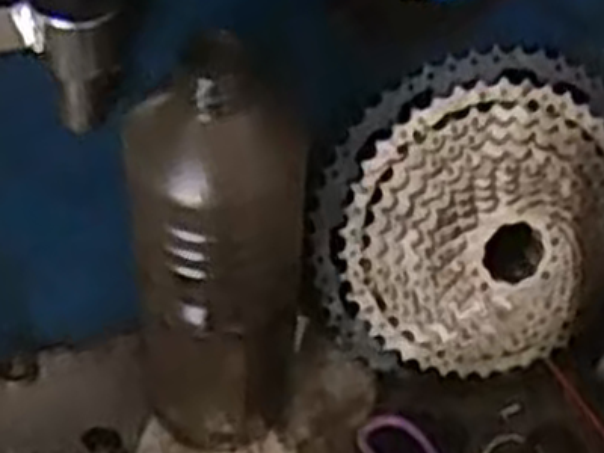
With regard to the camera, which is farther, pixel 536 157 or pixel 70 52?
pixel 536 157

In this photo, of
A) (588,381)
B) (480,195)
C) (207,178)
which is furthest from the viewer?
(588,381)

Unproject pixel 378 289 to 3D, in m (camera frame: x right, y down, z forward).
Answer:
(0.040, 0.033, 0.632)

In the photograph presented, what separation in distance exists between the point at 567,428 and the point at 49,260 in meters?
0.291

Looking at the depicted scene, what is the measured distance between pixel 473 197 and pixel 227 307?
148mm

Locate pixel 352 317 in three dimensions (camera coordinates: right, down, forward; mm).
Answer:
(27, 49, 639)

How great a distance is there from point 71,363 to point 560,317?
0.272 meters

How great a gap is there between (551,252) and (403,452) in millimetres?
130

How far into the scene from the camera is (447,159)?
609 mm

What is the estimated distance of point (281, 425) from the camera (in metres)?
0.658

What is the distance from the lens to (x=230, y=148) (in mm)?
481

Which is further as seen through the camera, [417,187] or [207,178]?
[417,187]

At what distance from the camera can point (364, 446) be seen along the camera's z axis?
630mm

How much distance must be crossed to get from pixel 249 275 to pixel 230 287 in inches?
0.40

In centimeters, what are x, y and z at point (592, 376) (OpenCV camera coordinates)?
(16.4, 8.5, 67.1)

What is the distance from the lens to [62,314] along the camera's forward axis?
2.160 feet

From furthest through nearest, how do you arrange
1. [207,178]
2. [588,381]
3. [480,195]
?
[588,381] → [480,195] → [207,178]

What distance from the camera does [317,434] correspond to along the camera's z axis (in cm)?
64.9

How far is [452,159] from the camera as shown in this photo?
1.996ft

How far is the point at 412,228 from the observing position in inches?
24.27

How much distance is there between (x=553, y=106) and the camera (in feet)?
2.036

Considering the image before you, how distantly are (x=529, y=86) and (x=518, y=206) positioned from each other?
0.063m

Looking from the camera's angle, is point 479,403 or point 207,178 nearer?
point 207,178
